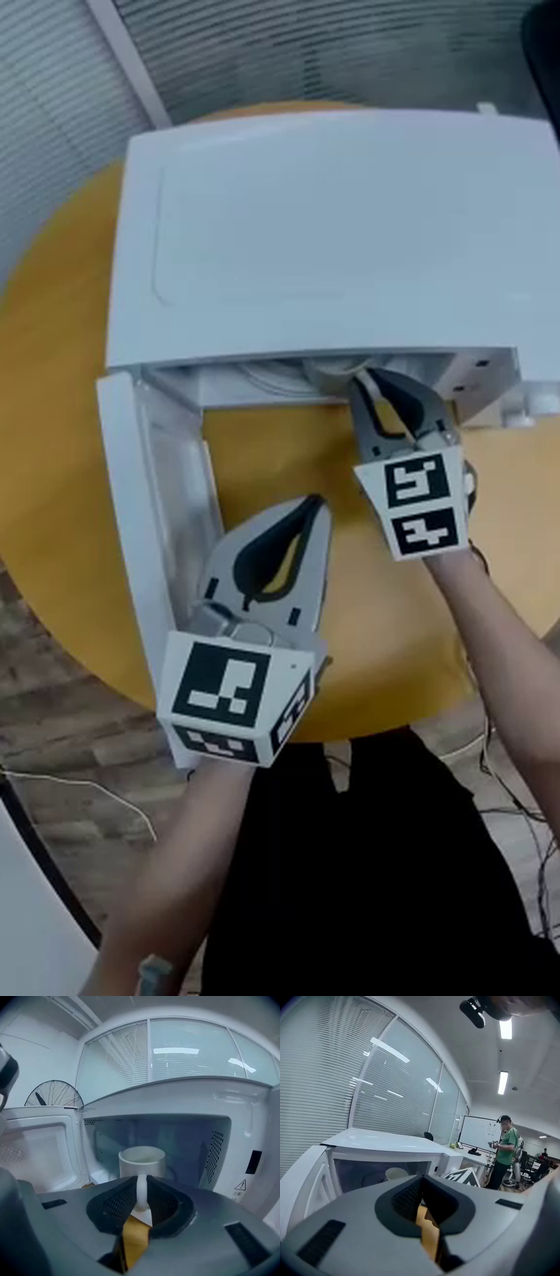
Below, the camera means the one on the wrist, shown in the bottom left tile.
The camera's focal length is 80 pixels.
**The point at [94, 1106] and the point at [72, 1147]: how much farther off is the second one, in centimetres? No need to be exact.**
roughly 3 centimetres

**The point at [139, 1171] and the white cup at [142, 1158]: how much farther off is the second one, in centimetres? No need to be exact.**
roughly 5 centimetres

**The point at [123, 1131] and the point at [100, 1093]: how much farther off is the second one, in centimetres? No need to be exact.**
roughly 48 centimetres

